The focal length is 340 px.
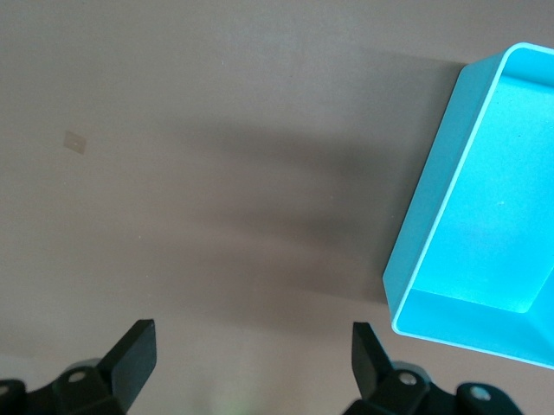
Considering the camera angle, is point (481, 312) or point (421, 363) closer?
point (481, 312)

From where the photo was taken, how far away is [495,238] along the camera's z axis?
452 mm

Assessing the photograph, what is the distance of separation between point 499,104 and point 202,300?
48.1 centimetres

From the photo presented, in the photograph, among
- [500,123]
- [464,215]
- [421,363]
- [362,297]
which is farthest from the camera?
[421,363]

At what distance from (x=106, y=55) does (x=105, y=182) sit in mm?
165

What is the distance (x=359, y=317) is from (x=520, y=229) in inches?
9.96

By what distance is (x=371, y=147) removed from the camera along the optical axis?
42.4 cm

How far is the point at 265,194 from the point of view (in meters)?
0.45

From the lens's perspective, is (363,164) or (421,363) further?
(421,363)

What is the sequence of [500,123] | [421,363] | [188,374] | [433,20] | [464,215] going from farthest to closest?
[188,374] > [421,363] > [464,215] > [500,123] > [433,20]

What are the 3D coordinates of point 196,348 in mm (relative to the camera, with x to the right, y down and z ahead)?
(-136, 232, 551)

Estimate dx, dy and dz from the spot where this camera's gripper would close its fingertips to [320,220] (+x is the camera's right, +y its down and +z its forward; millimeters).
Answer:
(68, -44, 298)

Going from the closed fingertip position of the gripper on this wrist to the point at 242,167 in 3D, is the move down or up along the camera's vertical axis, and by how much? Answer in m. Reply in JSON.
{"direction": "up", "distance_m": 0.115}

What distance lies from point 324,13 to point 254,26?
8.0 cm

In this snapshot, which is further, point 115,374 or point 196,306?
point 196,306

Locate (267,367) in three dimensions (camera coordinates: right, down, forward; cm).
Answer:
(-2.0, 26.3, 55.4)

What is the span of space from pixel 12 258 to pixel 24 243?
37 millimetres

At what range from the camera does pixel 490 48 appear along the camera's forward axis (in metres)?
0.38

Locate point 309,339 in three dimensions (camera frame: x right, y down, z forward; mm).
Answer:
(48, 207, 530)

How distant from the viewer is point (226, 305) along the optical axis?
0.52m

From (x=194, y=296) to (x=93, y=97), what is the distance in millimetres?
311

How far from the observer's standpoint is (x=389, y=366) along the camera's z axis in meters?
0.12

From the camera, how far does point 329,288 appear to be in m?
0.50

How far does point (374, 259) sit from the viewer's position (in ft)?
1.56

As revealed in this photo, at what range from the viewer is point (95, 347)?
56.5 cm

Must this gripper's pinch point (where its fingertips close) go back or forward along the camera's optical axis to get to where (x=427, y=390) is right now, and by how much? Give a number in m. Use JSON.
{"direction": "back", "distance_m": 0.063}

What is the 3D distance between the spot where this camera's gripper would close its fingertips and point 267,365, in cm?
43.8
